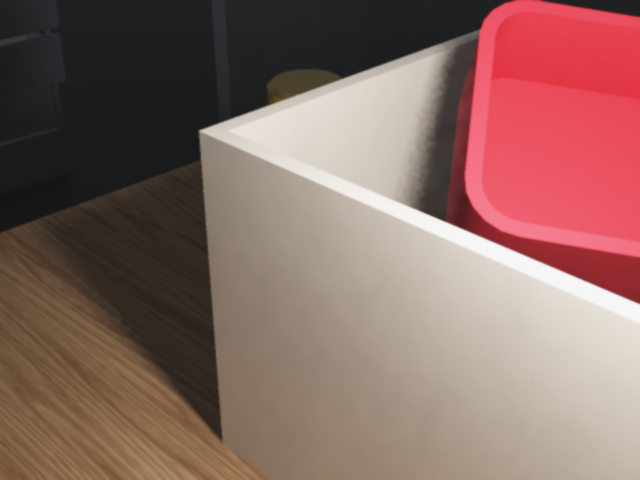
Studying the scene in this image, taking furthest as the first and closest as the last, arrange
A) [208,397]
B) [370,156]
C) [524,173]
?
[208,397]
[370,156]
[524,173]

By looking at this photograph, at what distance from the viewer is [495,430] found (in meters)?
0.454

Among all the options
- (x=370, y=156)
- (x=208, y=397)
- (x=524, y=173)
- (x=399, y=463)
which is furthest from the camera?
(x=208, y=397)

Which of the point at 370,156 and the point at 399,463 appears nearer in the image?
the point at 399,463

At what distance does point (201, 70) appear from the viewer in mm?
3758

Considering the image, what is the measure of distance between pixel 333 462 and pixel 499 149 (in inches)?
7.81

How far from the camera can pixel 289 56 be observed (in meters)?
2.553

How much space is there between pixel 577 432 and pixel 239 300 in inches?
8.75

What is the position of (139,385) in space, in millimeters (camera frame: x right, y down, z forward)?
(-127, 103, 703)

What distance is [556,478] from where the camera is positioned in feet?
1.431

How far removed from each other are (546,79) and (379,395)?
0.690 ft

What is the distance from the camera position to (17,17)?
257.5 cm

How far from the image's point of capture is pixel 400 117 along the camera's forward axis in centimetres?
64.3

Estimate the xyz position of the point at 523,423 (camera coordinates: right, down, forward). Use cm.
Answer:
(9.0, 8.1, 43.9)

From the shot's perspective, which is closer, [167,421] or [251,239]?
[251,239]

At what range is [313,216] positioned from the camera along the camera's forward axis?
1.622ft

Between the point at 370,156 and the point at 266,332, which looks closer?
the point at 266,332

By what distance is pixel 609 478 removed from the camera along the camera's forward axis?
41.4 centimetres

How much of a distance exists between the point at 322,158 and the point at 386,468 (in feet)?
0.621

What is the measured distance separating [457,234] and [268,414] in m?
0.210

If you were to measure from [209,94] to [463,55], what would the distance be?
115.65 inches

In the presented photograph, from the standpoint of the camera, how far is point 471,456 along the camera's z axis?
47.2 cm

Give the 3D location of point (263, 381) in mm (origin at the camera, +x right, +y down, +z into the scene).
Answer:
(-33, 83, 584)
